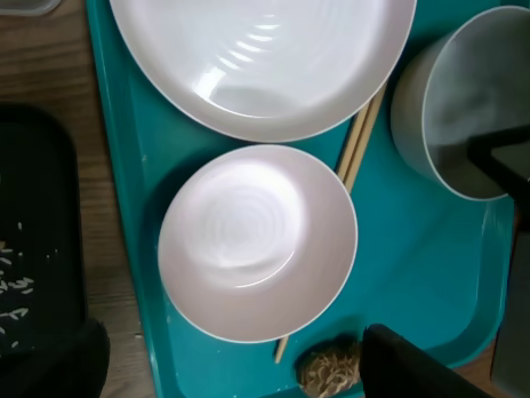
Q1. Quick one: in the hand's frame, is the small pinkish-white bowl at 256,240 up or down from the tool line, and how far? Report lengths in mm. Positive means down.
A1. 60

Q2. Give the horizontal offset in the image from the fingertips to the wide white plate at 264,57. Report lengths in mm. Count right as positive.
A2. 18

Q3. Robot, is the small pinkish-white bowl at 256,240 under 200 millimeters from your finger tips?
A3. Yes.

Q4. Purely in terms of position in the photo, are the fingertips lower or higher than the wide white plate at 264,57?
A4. Lower.

